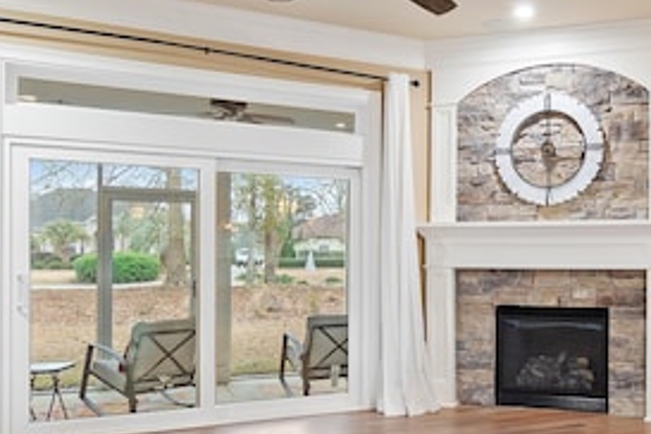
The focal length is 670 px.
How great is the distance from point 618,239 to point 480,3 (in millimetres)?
2047

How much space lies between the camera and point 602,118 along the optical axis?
5067 millimetres

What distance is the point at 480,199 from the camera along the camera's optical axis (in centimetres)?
556

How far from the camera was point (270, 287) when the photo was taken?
5.62m

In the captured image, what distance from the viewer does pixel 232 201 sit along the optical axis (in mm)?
5615

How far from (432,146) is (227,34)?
5.86 feet

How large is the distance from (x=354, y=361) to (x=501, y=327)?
1288 millimetres

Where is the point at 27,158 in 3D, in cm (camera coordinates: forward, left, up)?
(526, 191, 36)

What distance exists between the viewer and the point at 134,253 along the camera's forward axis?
5.37 metres

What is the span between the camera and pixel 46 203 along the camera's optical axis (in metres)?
5.29

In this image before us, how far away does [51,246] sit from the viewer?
5254 millimetres

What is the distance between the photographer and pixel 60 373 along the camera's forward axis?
520 cm

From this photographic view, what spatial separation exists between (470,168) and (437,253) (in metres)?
0.79

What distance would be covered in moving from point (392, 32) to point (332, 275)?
2.07 m

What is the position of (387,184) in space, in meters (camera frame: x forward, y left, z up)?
(5.63, -0.55, 0.26)

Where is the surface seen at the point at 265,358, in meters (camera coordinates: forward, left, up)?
(5.57, 0.43, -1.15)

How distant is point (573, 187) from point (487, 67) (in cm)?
127

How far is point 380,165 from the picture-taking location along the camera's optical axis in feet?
18.9
